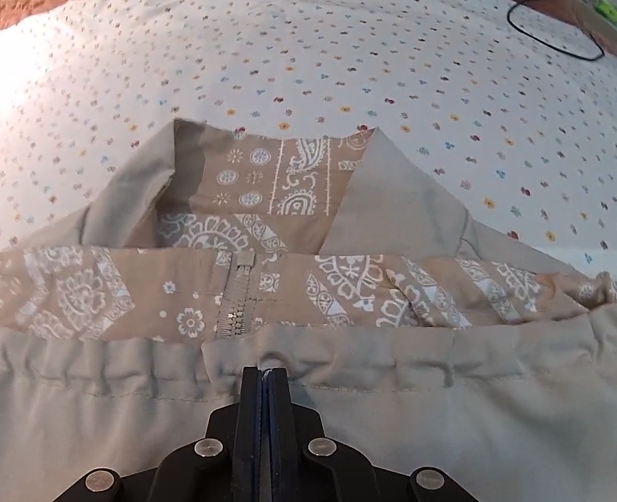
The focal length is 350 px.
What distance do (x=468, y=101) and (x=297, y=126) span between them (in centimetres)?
18.3

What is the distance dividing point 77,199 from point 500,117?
410 mm

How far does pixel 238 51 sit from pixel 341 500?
0.43m

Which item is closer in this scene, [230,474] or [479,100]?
[230,474]

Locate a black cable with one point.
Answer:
(542,41)

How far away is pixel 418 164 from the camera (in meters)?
0.27

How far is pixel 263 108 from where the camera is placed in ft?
1.02

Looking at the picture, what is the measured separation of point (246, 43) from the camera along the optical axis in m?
0.38

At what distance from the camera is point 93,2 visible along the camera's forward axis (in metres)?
0.43

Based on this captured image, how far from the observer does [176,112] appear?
317 millimetres

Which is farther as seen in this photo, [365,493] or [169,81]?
[169,81]

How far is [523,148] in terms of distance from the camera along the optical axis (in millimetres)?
287

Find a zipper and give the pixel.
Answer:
[235,302]

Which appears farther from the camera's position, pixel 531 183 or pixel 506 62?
pixel 506 62

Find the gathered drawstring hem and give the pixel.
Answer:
(130,360)

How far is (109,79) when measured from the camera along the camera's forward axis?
370 millimetres

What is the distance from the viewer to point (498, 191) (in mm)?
255

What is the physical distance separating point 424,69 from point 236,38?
0.23m

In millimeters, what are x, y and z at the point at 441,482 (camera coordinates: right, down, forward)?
(32, 50, 64)

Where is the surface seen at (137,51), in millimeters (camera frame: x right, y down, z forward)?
(-218, -280, 393)
